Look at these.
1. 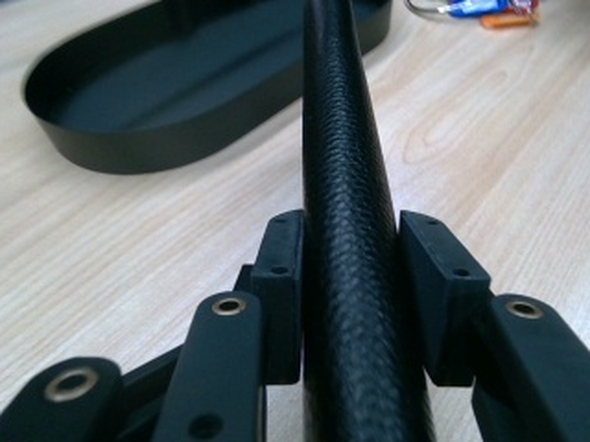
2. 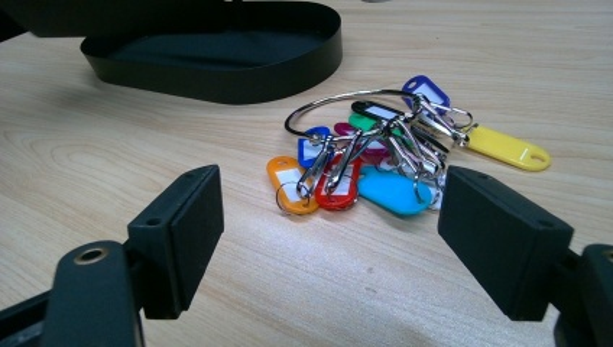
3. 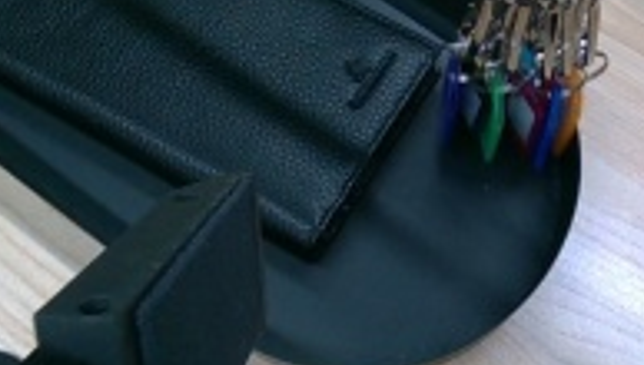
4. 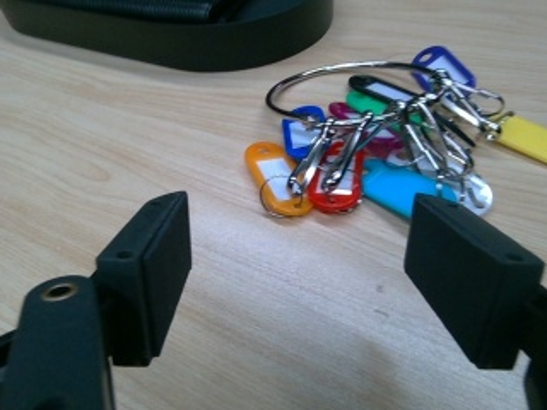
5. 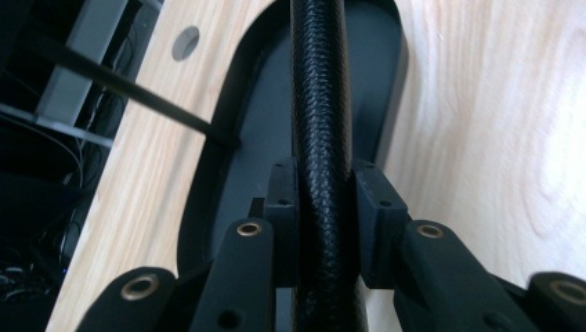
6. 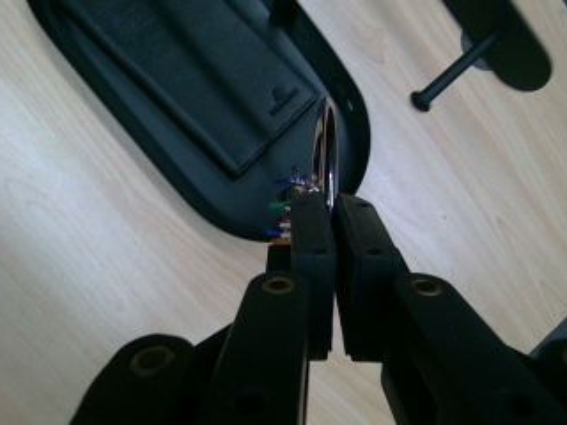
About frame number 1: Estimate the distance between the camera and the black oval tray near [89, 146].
226mm.
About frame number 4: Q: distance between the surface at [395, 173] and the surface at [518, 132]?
68mm.
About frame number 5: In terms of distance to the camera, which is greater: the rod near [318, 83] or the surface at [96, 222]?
The surface at [96, 222].
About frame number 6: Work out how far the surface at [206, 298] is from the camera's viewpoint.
311mm.
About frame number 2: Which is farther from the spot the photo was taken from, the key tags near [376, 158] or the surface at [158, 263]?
The key tags near [376, 158].
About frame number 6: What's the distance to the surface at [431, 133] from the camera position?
330mm.
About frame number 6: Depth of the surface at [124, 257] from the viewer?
302mm.
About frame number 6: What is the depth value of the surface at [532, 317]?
353mm.
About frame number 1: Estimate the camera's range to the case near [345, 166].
109mm.
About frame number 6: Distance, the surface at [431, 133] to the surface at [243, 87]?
165mm.
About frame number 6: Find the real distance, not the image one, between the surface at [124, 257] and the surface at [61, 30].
173mm.
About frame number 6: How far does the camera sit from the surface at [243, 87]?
295mm.
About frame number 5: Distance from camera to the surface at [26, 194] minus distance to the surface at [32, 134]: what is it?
-214mm.
